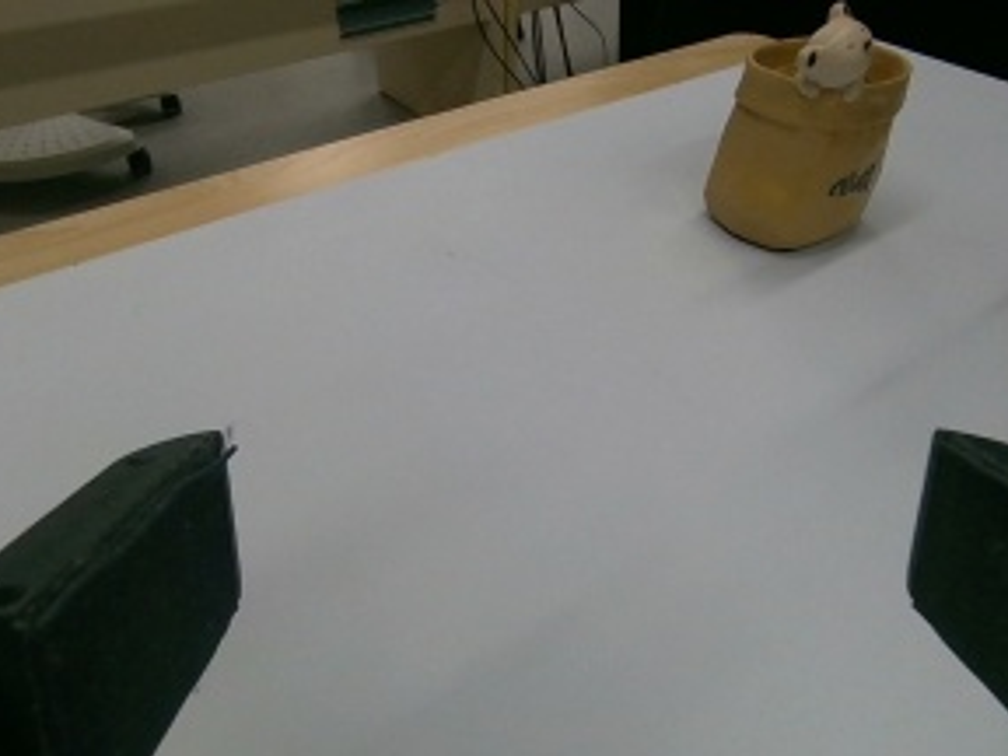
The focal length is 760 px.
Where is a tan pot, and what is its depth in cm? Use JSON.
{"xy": [799, 159], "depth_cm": 33.8}
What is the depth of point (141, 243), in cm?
41.4
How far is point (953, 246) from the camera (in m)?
0.371
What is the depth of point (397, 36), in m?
1.520
